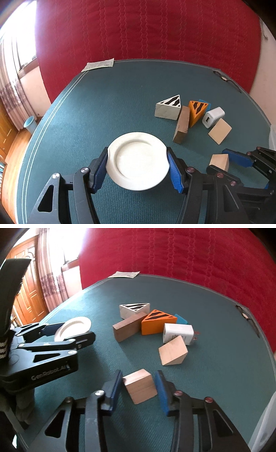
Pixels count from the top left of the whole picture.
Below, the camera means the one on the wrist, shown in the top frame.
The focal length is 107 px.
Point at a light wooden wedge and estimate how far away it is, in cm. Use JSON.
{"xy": [220, 132], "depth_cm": 14.7}
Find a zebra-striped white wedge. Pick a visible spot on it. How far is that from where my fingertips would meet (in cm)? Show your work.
Where the fingertips would meet: at (139, 149), depth ≈ 13.1 cm
Zebra-striped white wedge: at (168, 108), depth ≈ 17.0 cm
Ahead = object depth − fingertip depth = 17.0 − 13.1 = 3.9 cm
Right of the fingertips ≈ 4.8 cm
Down from the fingertips ≈ -5.5 cm
Total distance = √(ahead² + right² + down²) = √(3.9² + 4.8² + (-5.5)²) = 8.3 cm
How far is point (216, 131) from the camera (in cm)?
15.2
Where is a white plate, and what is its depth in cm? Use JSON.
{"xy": [138, 162], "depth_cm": 10.3}
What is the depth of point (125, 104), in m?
0.220
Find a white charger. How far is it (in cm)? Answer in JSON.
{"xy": [213, 117], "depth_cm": 15.1}
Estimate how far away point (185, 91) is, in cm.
25.8
